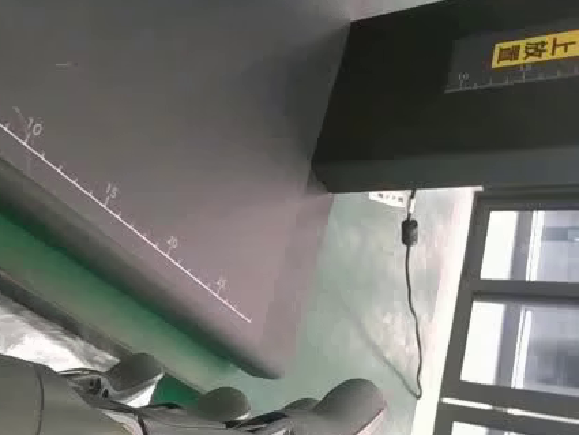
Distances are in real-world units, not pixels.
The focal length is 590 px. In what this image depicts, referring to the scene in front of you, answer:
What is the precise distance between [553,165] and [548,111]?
0.104 feet

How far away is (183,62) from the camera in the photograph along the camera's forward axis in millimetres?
312

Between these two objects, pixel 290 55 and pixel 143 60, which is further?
pixel 290 55

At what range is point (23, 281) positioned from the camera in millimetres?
262

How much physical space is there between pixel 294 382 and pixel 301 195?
16.6cm

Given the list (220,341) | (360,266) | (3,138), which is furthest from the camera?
(360,266)

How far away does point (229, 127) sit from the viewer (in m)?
0.34

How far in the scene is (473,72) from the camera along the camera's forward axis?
0.40 meters

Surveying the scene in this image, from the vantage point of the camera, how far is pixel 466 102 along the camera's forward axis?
0.39m

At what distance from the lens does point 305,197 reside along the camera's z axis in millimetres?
419

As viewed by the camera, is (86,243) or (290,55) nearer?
(86,243)

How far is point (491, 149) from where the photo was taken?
0.36 metres

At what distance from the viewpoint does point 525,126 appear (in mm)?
360

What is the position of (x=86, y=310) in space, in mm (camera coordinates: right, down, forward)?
(-106, 48, 294)

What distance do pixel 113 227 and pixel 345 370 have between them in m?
0.35

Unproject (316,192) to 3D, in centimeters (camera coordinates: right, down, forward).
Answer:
(1.8, -1.7, 43.1)

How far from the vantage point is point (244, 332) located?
1.173 ft

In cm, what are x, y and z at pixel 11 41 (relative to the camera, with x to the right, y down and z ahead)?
(-11.0, -7.0, 22.6)

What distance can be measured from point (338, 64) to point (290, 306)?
0.19 m

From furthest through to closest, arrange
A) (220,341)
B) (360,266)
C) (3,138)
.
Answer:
(360,266) → (220,341) → (3,138)

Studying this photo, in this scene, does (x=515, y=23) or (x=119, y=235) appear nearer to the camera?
(x=119, y=235)

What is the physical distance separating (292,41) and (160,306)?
0.664 ft

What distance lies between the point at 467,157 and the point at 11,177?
263 mm
